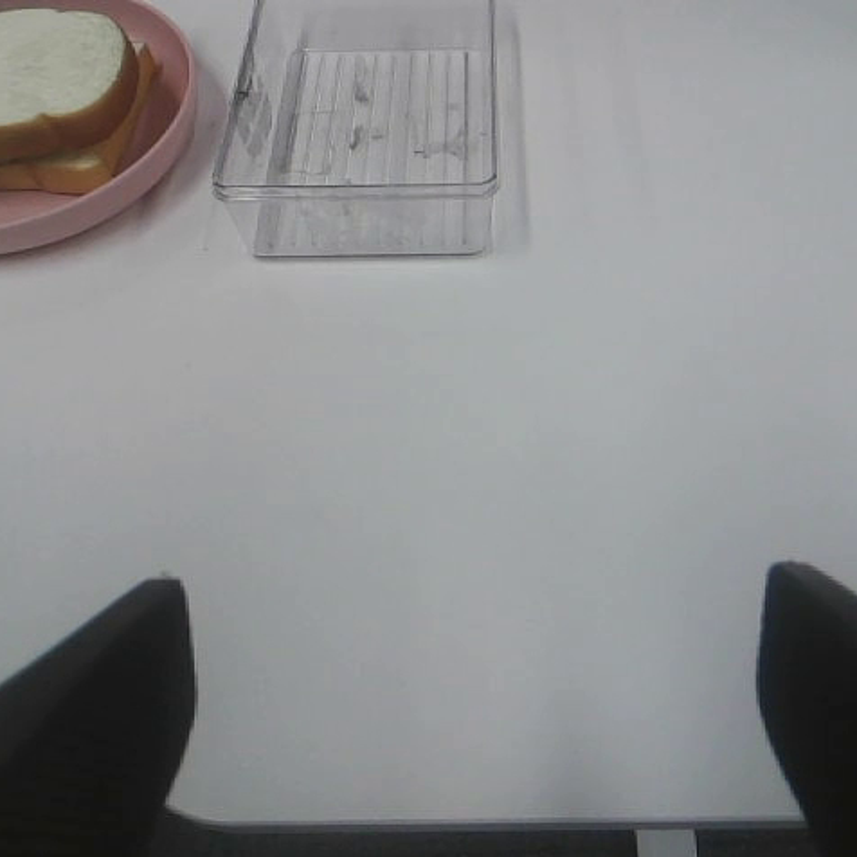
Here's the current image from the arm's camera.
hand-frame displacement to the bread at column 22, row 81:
8.5 inches to the left, then 2.3 inches up, then 15.3 inches forward
